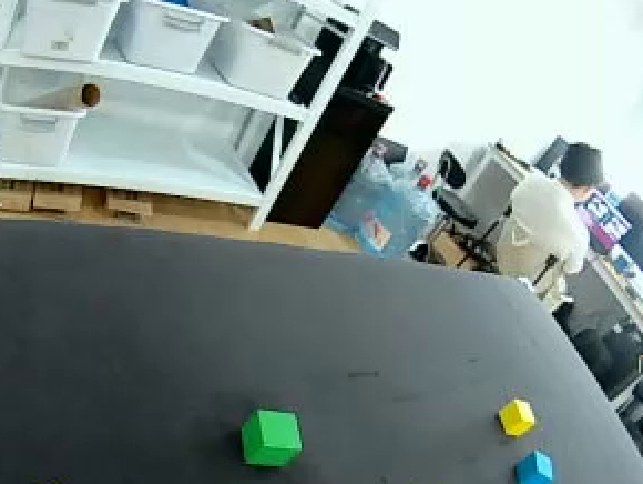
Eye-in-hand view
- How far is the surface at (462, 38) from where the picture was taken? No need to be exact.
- Somewhere near 8 feet.
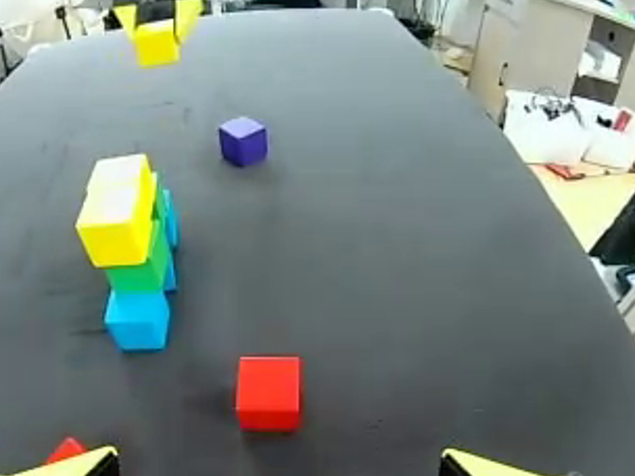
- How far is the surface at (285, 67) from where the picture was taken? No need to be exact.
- Somewhere near 2 feet.
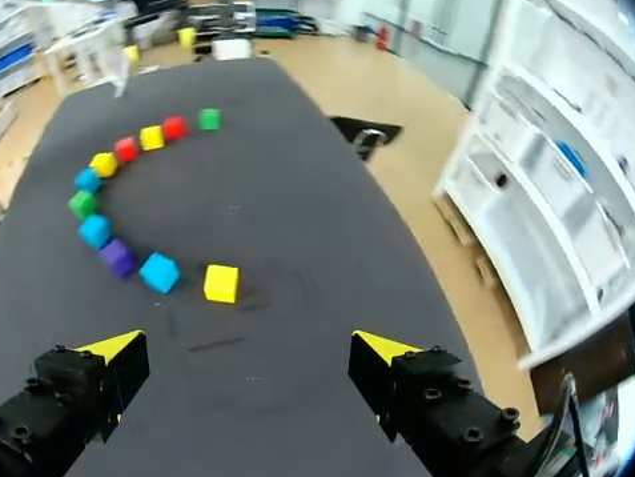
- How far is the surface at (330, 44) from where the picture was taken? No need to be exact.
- Somewhere near 11 feet.
